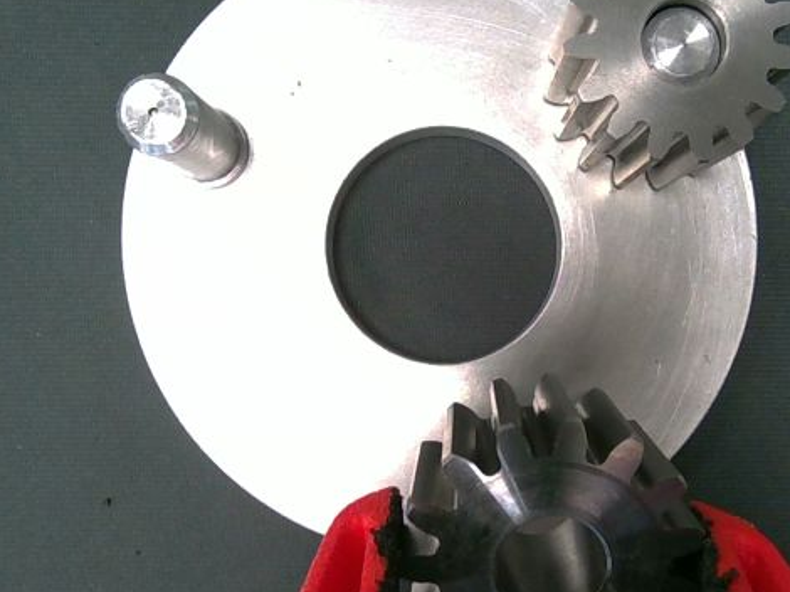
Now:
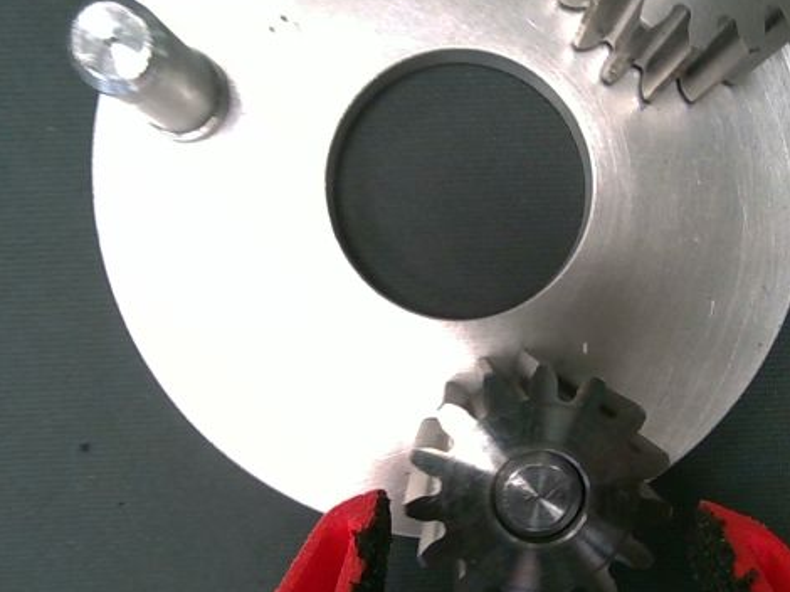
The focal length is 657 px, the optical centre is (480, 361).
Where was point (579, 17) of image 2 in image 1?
[561, 111]
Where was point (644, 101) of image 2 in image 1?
[614, 186]
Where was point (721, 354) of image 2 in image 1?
[665, 411]
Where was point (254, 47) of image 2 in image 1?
[273, 111]
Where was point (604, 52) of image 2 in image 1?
[582, 143]
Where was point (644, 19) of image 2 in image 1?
[611, 131]
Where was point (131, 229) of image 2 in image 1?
[150, 262]
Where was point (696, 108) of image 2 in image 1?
[659, 195]
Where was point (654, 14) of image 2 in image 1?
[619, 128]
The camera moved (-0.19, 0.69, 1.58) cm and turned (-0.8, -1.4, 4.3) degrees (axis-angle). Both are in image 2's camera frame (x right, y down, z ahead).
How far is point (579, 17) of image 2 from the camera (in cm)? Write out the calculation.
Same point in image 1: (561, 111)
Lens distortion: small
Without the rotation = (561, 111) rotated by (0.8, 1.4, -4.3) degrees = (558, 94)
Shift in y = 94 − 17 = 77 px
Pixels from centre = 94 − 361 = -267 px
Depth = (focal length × move down − pixels from centre × move ahead) ÷ shift = (657 × 0.69 − (-267) × 1.58) ÷ 77 = (453.33 − (-421.86)) ÷ 77 = 875.19 ÷ 77 = 11.4 cm
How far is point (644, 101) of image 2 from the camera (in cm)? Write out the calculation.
Same point in image 1: (614, 186)
Lens distortion: small
Without the rotation = (614, 186) rotated by (0.8, 1.4, -4.3) degrees = (617, 165)
Shift in y = 165 − 101 = 64 px
Pixels from centre = 165 − 361 = -196 px
Depth = (focal length × move down − pixels from centre × move ahead) ÷ shift = (657 × 0.69 − (-196) × 1.58) ÷ 64 = (453.33 − (-309.68)) ÷ 64 = 763.01 ÷ 64 = 11.9 cm
